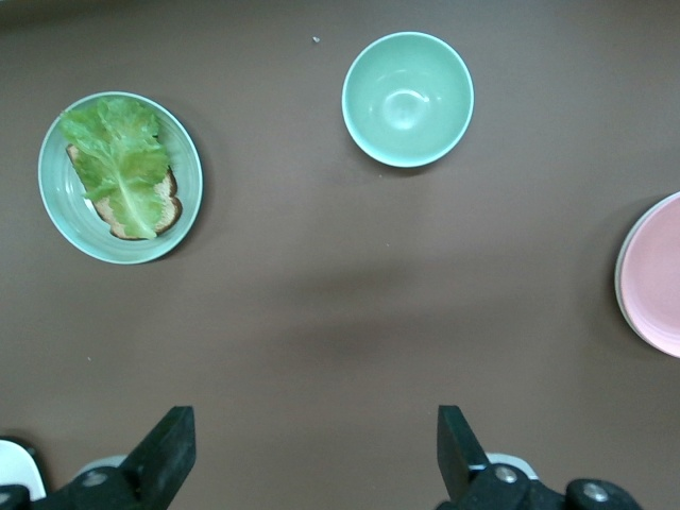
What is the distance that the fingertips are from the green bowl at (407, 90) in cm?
Approximately 39.5 centimetres.

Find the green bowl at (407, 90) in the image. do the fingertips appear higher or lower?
Lower.

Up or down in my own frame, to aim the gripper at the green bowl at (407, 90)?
Up.

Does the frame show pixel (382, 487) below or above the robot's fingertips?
Below.

